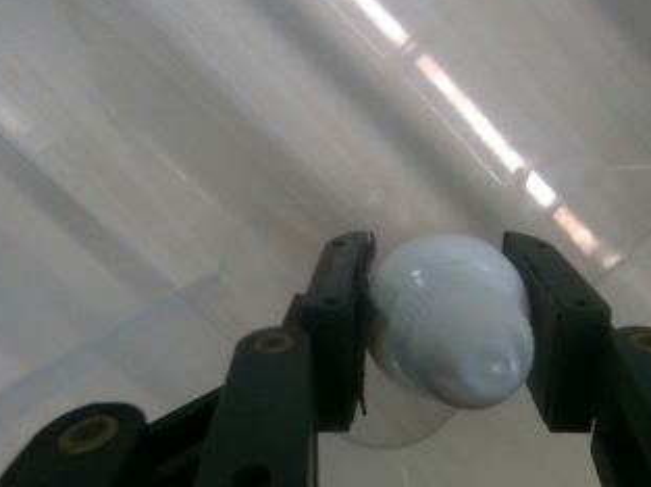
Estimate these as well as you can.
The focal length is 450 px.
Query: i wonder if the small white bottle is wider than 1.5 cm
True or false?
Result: true
